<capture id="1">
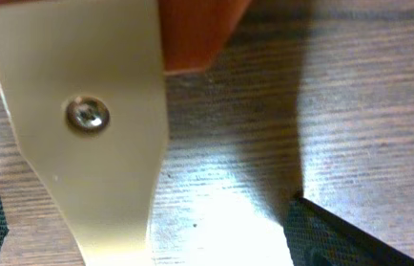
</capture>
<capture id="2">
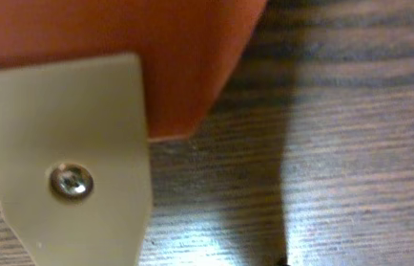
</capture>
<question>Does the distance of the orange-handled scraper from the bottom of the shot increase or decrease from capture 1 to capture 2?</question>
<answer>decrease</answer>
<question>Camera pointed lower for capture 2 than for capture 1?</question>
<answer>no</answer>
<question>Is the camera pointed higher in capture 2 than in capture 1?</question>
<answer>yes</answer>
